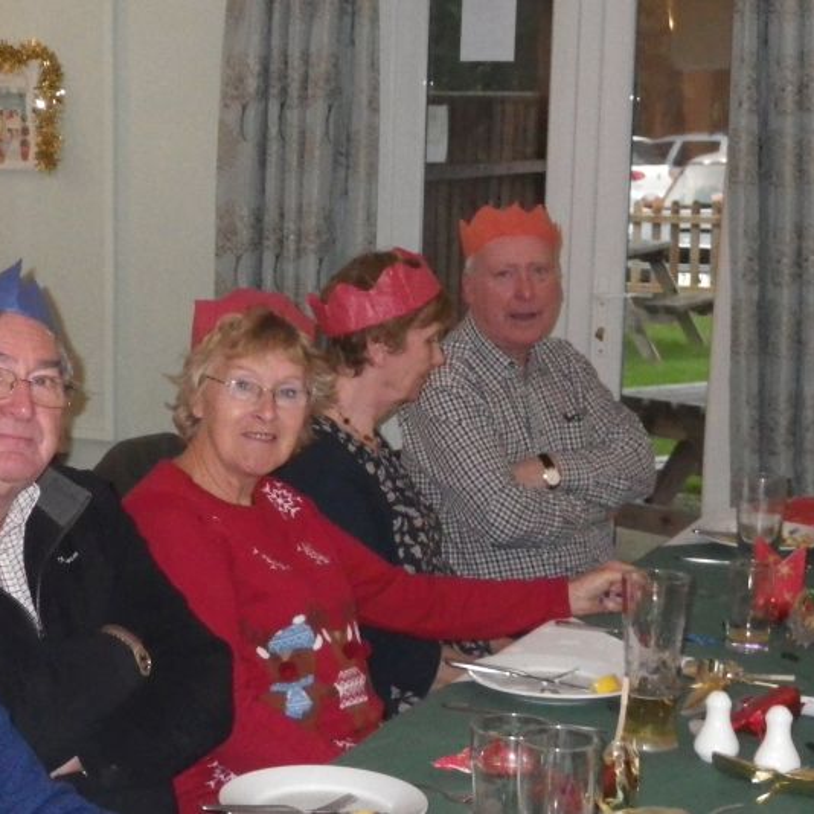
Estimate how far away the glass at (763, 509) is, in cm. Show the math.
Endpoints: (763, 472), (763, 541)
Real size ≈ 12.0 cm
Size in pixels = 541 - 472 = 69 px
Focal length ≈ 1960 px
Depth = focal length · real size / size in pixels = 1960 · 12.0 / 69 = 340.9 cm
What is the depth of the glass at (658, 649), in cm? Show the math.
Endpoints: (661, 569), (644, 752)
Real size ≈ 21.2 cm
Size in pixels = √((661 - 644)² + (752 - 569)²) = 184 px
Depth = focal length · real size / size in pixels = 1960 · 21.2 / 184 = 225.8 cm
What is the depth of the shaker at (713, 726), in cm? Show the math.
Endpoints: (715, 690), (726, 755)
Real size ≈ 7.5 cm
Size in pixels = √((726 - 715)² + (755 - 690)²) = 66 px
Depth = focal length · real size / size in pixels = 1960 · 7.5 / 66 = 222.7 cm
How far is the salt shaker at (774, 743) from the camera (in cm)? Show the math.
Endpoints: (780, 704), (780, 773)
Real size ≈ 7.7 cm
Size in pixels = 773 - 704 = 69 px
Depth = focal length · real size / size in pixels = 1960 · 7.7 / 69 = 218.7 cm
